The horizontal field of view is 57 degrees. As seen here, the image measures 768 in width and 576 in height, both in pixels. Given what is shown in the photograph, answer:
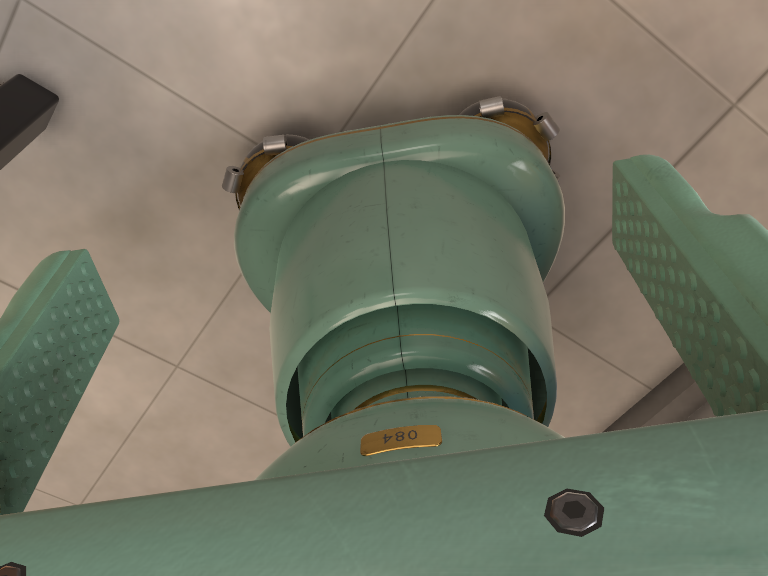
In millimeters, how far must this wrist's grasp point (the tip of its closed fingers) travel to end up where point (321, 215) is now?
720

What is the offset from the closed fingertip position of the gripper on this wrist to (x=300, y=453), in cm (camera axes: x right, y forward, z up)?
(-5.7, 38.9, -13.6)

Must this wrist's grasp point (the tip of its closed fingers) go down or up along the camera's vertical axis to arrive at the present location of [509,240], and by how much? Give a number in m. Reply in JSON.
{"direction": "up", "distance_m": 0.046}

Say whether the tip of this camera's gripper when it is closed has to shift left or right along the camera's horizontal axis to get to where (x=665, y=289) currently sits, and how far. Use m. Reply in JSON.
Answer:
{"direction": "right", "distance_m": 0.055}

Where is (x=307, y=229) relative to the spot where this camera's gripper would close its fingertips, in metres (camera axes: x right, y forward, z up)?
(-0.087, 0.714, 0.063)

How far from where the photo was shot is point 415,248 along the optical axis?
74.6 centimetres

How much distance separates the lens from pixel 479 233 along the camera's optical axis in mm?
793

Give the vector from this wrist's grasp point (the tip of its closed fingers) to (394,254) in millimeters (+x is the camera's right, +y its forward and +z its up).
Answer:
(18, 589, 26)

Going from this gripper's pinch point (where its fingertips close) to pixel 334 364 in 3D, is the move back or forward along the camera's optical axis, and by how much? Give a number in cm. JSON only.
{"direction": "forward", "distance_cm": 55.3}

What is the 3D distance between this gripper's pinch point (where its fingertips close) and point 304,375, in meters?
0.625

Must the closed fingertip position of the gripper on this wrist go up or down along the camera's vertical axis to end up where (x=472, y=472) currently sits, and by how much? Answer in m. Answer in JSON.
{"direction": "down", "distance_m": 0.026}

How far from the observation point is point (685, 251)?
4.36 inches

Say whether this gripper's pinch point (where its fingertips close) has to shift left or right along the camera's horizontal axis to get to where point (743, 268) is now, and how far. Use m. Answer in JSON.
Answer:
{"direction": "right", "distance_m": 0.060}

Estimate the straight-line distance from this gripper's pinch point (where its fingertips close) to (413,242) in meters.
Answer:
0.604

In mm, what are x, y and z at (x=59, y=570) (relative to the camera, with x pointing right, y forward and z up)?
(-29, 63, -25)

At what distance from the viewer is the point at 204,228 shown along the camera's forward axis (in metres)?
1.248

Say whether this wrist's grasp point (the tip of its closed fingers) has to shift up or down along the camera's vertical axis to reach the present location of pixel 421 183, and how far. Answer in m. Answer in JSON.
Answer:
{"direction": "up", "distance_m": 0.118}

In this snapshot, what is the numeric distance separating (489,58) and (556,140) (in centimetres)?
18.2

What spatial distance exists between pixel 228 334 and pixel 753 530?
1363 mm

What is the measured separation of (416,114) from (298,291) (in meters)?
0.482
